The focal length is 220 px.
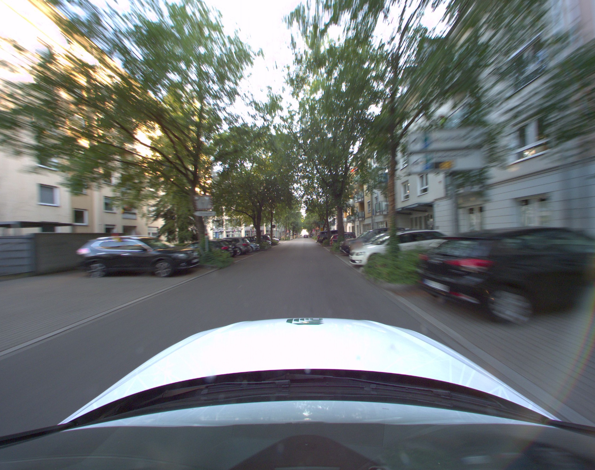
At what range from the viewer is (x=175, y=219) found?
23.1 metres

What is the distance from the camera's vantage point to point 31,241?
9173mm

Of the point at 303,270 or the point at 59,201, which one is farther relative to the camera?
the point at 59,201

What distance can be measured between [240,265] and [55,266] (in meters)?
7.99

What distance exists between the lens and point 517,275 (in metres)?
3.53

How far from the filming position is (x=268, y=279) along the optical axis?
25.4ft

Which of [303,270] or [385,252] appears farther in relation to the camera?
[303,270]

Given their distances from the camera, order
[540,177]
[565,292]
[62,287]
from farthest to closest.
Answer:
[540,177] > [62,287] > [565,292]

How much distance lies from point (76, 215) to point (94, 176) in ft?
53.2

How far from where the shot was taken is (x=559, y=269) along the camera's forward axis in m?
3.56

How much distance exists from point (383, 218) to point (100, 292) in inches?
945

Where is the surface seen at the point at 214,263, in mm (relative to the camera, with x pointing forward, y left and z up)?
(11186, 4378, -1496)

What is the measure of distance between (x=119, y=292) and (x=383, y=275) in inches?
309

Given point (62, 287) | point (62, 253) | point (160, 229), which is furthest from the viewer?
point (160, 229)

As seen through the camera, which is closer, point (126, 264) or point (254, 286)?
point (254, 286)

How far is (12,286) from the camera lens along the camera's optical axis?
24.0ft

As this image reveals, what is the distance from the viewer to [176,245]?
1068cm

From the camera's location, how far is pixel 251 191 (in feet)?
66.4

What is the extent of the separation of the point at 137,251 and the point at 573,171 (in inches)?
626

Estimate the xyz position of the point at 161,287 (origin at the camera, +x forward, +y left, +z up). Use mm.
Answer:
(7251, 4561, -1742)

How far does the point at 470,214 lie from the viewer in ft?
40.3

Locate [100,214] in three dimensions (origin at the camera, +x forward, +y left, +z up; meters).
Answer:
(21.25, 19.24, 1.78)

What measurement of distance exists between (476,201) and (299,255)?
10899 millimetres
